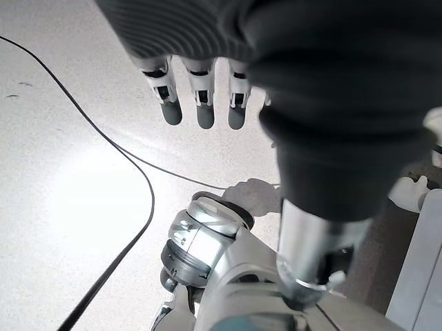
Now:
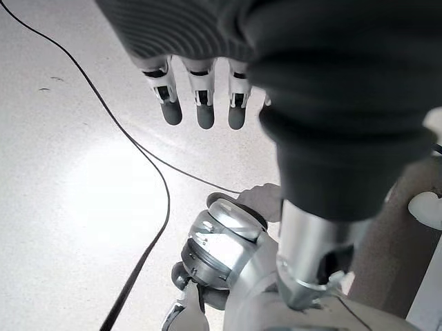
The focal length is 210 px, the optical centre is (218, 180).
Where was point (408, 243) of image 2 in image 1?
[388, 227]
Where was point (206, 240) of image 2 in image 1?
[184, 239]
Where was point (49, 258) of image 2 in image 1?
[31, 271]
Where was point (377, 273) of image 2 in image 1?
[361, 258]
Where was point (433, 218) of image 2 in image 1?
[410, 202]
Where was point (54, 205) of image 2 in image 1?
[32, 216]
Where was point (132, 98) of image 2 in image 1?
[107, 100]
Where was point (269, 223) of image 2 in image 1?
[255, 218]
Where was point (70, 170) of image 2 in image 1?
[46, 179]
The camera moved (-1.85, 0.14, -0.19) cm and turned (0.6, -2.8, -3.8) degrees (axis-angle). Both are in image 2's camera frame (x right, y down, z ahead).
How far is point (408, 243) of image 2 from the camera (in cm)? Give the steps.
Match in image 1: (388, 227)
Lens distortion: small
Corrected for the turn = (388, 227) rotated by (-0.6, 2.8, 3.8) degrees = (402, 243)
Parallax in x = 402 − 408 = -6 px, too small to triangulate
Estimated depth ≈ 67.1 cm
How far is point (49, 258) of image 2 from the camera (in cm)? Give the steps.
Match in image 1: (31, 271)
Lens distortion: small
Corrected for the turn = (31, 271) rotated by (-0.6, 2.8, 3.8) degrees = (43, 258)
Parallax in x = 43 − 49 = -6 px, too small to triangulate
Estimated depth ≈ 62.4 cm
